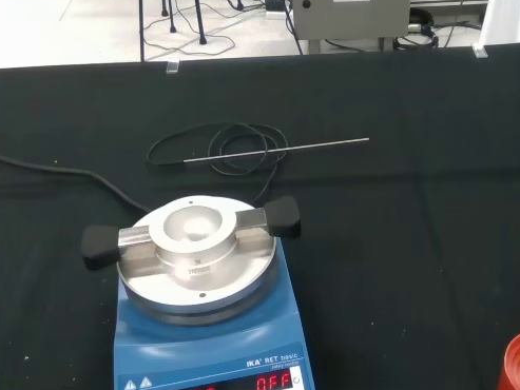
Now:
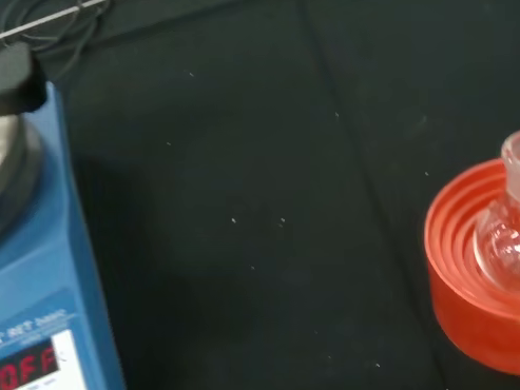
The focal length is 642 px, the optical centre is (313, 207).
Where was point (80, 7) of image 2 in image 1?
[267, 152]
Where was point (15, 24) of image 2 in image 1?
[218, 151]
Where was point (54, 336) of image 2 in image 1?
[290, 367]
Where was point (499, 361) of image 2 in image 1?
out of view
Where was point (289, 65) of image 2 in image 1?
[410, 229]
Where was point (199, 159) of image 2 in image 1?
[349, 278]
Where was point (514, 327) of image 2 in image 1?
out of view
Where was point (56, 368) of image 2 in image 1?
[291, 386]
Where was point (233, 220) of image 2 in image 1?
[372, 323]
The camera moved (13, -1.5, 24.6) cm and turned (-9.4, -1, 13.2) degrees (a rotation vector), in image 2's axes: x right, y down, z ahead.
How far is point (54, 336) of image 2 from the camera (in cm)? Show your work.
Same point in image 1: (290, 367)
Lens distortion: small
With the camera's turn undone = (290, 367) rotated by (9.4, 1, -13.2) degrees = (326, 259)
Parallax in x = 326 - 54 = 272 px
Pixels from centre = 326 - 313 = 13 px
Depth = (focal length · move right - pixels from centre · move ahead) / parallax = (642 · 13 - 13 · 24.6) / 272 = (8346 - 319.8) / 272 = 8026.2 / 272 = 29.5 cm
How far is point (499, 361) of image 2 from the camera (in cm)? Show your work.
Same point in image 1: out of view, so can't triangulate
Estimated depth ≈ 29.5 cm
